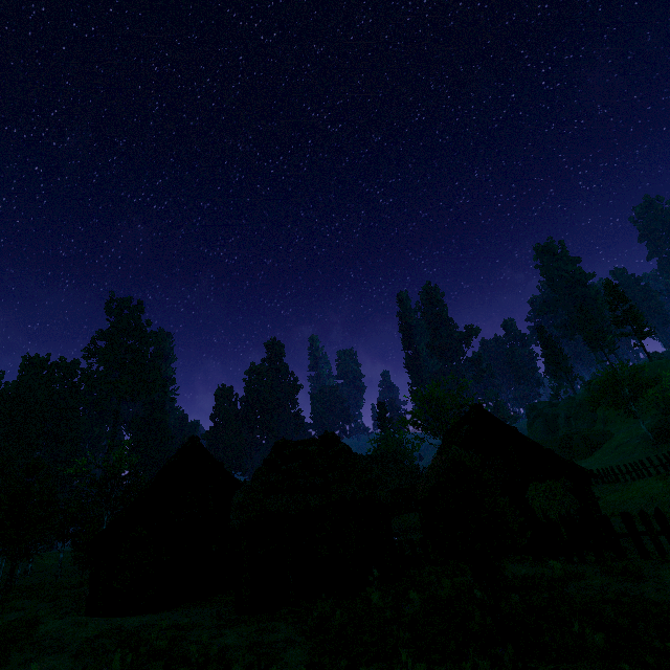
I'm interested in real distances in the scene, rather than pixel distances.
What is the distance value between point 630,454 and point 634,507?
869 inches

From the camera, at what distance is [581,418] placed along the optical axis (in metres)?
61.0

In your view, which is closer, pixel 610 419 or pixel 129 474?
pixel 129 474

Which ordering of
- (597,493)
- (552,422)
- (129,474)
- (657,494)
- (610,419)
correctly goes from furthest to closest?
(552,422), (610,419), (129,474), (597,493), (657,494)

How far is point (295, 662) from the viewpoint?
7.25 meters

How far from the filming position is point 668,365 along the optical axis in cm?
5169

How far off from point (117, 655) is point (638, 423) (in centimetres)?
6535

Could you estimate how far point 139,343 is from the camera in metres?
79.2

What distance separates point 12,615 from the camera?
17.6 m

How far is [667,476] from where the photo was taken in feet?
78.3

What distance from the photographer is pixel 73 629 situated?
1089 centimetres

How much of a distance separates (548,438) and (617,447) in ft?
47.1

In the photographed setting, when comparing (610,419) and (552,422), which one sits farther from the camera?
(552,422)

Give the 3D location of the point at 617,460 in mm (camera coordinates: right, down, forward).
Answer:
(34319, 15218, 40750)

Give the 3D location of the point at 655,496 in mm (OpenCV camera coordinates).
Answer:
(21925, 11052, 22891)

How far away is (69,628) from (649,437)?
5292cm

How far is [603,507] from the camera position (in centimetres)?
2555

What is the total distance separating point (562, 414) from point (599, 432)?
497 inches

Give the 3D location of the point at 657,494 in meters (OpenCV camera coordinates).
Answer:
(22.22, 10.98, 23.05)

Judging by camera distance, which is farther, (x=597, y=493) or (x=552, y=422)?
(x=552, y=422)

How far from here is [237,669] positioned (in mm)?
7109

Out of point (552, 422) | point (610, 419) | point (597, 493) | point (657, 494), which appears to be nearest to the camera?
point (657, 494)

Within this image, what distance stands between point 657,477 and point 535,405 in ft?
177
